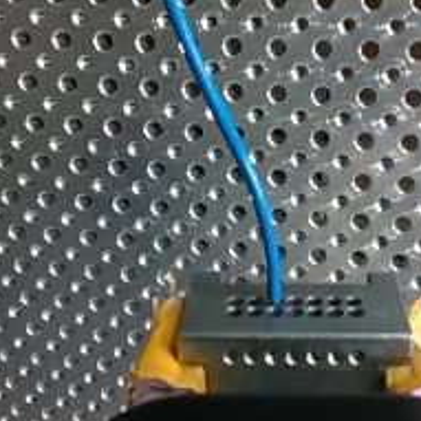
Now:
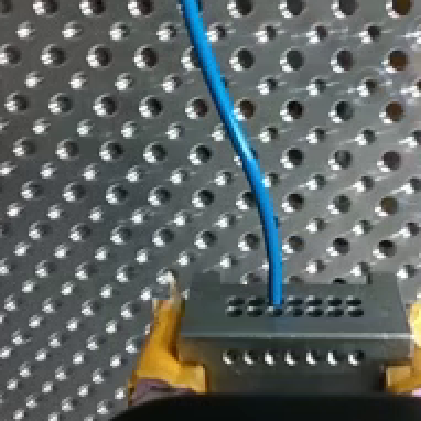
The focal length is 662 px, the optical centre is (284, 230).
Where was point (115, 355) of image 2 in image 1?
[117, 347]
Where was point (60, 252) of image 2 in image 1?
[69, 254]
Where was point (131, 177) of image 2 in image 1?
[134, 190]
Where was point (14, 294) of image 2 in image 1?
[27, 290]
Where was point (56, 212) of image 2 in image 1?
[66, 219]
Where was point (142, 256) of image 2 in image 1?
[142, 258]
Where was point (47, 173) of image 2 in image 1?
[60, 184]
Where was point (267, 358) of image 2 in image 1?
moved
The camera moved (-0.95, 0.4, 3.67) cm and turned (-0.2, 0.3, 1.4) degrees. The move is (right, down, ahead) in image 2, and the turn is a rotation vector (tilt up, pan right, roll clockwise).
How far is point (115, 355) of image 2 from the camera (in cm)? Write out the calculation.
Same point in image 1: (117, 347)
Lens distortion: small
Without the rotation = (117, 347) rotated by (0.2, -0.3, -1.4) degrees = (116, 349)
Shift in y = 349 - 355 = -6 px, too small to triangulate
Estimated depth ≈ 33.6 cm
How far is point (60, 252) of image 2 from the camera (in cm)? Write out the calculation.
Same point in image 1: (69, 254)
Lens distortion: small
Without the rotation = (69, 254) rotated by (0.2, -0.3, -1.4) degrees = (66, 257)
Shift in x = 66 - 60 = 6 px, too small to triangulate
Estimated depth ≈ 31.8 cm
